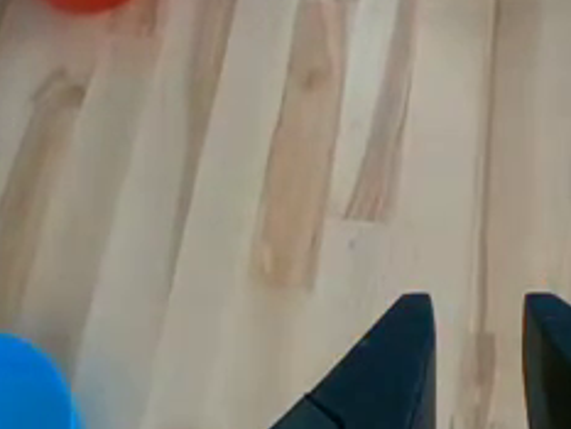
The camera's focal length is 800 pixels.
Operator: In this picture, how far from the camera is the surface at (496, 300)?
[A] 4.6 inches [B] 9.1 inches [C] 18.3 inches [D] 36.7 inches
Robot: C
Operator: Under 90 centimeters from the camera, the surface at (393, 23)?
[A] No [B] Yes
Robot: B
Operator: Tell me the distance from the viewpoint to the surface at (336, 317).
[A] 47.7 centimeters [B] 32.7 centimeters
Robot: A
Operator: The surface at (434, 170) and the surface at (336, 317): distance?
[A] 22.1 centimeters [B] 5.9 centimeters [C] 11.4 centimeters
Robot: C
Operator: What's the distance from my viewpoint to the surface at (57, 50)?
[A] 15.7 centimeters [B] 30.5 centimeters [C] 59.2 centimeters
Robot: C
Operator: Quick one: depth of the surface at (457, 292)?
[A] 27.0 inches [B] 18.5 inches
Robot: B
